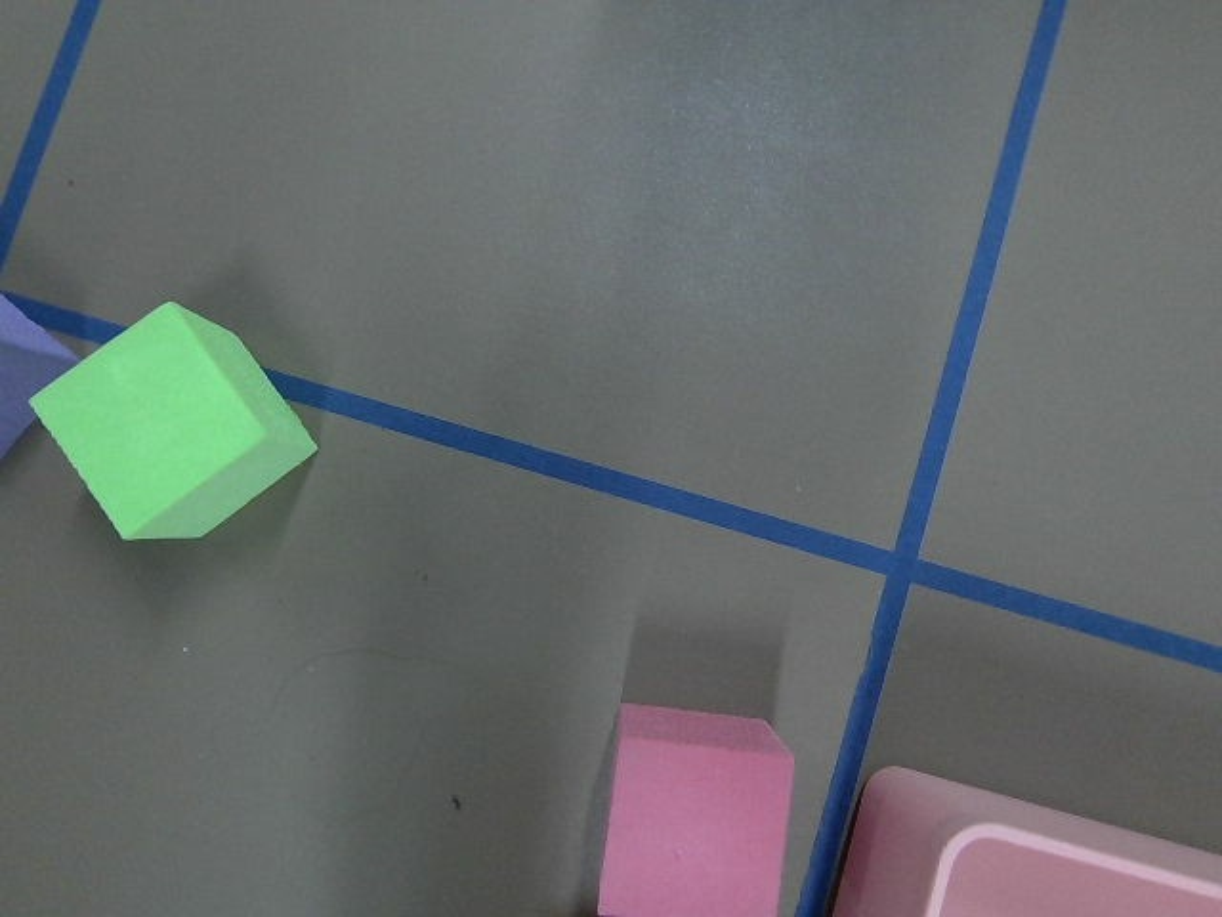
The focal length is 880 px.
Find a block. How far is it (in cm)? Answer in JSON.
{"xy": [172, 425], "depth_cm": 30.6}
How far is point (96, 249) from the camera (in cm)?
37.2
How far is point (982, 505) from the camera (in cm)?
36.3
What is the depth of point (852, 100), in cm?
37.6
